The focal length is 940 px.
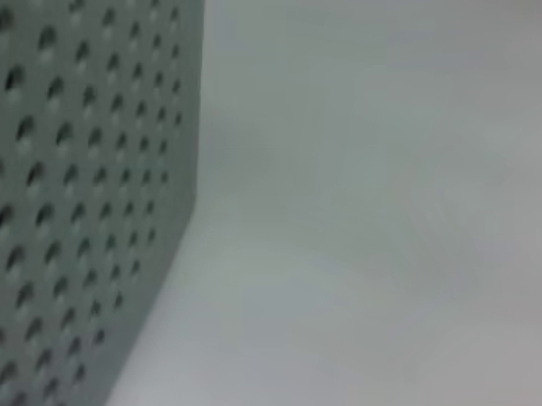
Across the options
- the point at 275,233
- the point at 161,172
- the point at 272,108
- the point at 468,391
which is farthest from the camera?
the point at 272,108

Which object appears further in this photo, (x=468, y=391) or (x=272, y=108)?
(x=272, y=108)

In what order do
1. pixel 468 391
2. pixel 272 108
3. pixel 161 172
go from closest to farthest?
pixel 161 172, pixel 468 391, pixel 272 108

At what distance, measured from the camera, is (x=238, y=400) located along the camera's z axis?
0.791 ft

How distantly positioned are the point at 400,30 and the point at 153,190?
0.529 ft

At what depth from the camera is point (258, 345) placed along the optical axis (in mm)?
252

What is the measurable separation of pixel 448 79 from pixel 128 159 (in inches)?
6.53

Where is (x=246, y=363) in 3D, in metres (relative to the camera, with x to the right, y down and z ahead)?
(-0.007, 0.042, 0.249)

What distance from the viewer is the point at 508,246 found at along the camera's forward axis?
0.918ft

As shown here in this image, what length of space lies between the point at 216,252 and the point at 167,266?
25 millimetres

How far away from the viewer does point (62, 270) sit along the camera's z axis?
17.4 centimetres

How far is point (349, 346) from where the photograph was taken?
254mm

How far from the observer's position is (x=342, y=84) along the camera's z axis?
325 millimetres

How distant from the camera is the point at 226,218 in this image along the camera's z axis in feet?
0.92

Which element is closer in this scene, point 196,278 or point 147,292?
point 147,292

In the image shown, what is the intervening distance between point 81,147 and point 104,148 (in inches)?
0.48

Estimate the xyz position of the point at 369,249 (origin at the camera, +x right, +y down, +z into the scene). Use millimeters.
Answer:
(28, 13, 276)

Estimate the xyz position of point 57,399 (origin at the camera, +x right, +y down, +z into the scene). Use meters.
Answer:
(-0.043, 0.040, 0.189)

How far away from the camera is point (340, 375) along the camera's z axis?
0.25 meters

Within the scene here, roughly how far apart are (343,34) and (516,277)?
0.381 feet

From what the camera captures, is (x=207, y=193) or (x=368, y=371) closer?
(x=368, y=371)

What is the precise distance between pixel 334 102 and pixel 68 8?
179mm

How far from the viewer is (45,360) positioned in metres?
0.18
